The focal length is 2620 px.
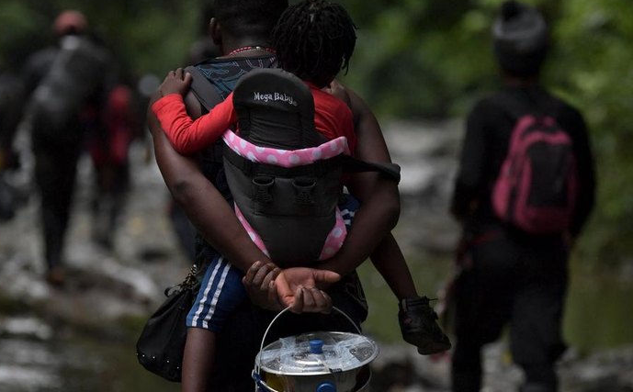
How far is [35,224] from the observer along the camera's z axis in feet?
118

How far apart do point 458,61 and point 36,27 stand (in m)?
34.5

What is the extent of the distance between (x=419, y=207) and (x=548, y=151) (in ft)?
119

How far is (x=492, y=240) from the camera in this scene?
12.0 m

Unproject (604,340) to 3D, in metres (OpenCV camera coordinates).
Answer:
(2.43, 1.22, 22.19)

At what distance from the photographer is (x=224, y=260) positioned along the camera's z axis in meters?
7.68

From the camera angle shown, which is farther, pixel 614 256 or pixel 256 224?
pixel 614 256

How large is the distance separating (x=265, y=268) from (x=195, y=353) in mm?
397

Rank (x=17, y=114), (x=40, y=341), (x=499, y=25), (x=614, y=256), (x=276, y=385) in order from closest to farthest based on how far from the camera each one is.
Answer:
(x=276, y=385), (x=499, y=25), (x=40, y=341), (x=17, y=114), (x=614, y=256)

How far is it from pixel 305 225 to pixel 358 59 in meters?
72.2

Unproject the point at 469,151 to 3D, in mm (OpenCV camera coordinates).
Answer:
(707, -203, 12092)

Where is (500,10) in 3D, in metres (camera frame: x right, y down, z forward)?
(0.91, -0.92, 13.04)

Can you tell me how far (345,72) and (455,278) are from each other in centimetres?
441

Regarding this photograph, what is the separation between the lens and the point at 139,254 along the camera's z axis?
97.7 feet

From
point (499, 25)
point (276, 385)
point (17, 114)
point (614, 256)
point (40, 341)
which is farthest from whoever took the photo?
point (614, 256)

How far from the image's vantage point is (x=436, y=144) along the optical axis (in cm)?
5934

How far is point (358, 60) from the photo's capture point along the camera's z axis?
7946cm

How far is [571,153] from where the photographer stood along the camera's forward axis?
11790 mm

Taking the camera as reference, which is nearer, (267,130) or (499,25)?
(267,130)

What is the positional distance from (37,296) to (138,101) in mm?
13898

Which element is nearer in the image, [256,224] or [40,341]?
[256,224]

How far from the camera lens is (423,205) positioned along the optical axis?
48202 mm

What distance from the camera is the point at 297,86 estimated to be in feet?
23.9
